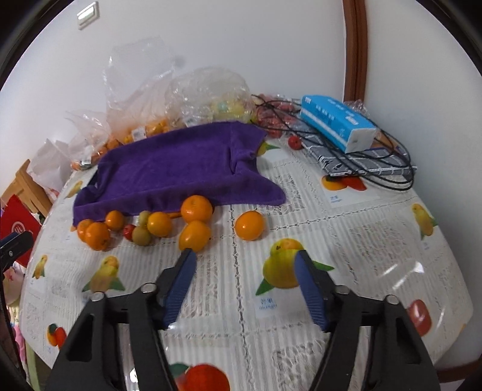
[INFO] the smaller orange at <250, 224> width estimate: 33 millimeters.
[INFO] more distant of the blue tissue pack at <347, 128> / the smaller orange at <250, 224>: The blue tissue pack.
